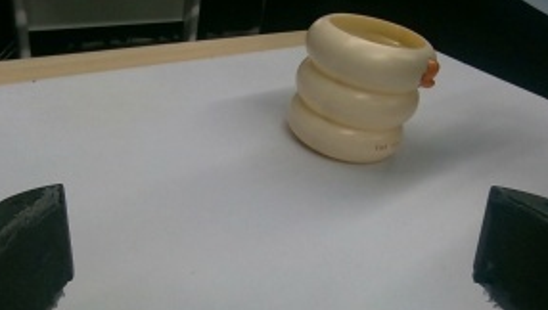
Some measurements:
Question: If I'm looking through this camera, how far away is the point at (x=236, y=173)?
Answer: The camera is 31.2 centimetres from the point at (x=236, y=173).

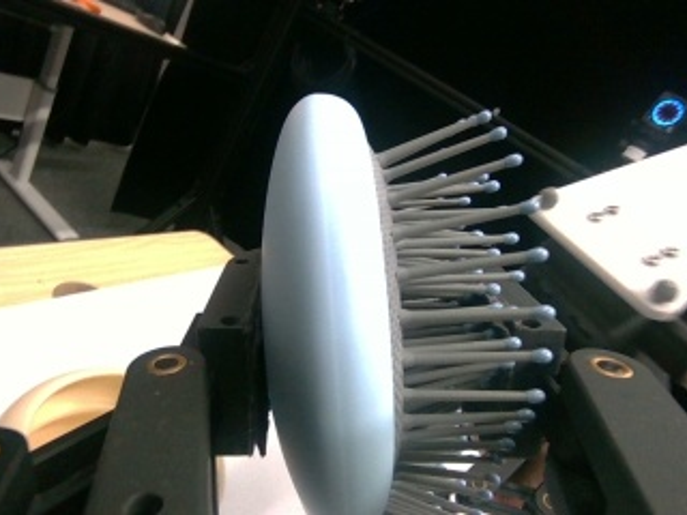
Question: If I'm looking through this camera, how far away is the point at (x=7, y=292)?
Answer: The camera is 37.9 centimetres from the point at (x=7, y=292).

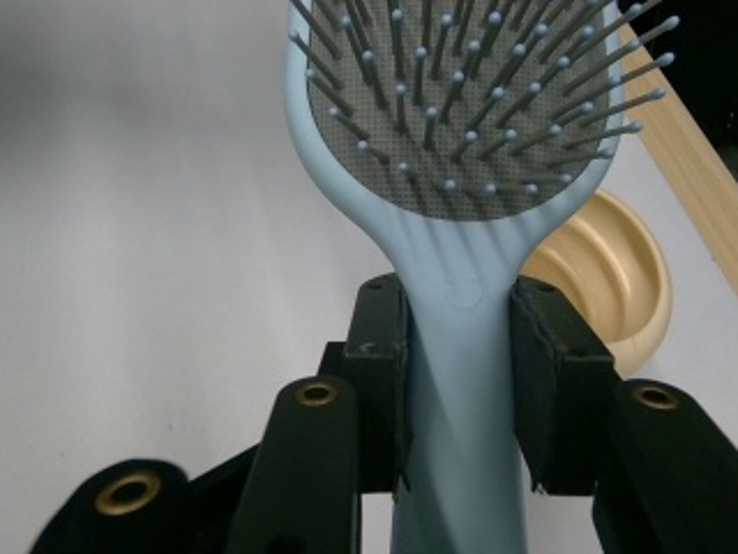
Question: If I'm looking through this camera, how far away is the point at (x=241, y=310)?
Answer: The camera is 28.2 centimetres from the point at (x=241, y=310).

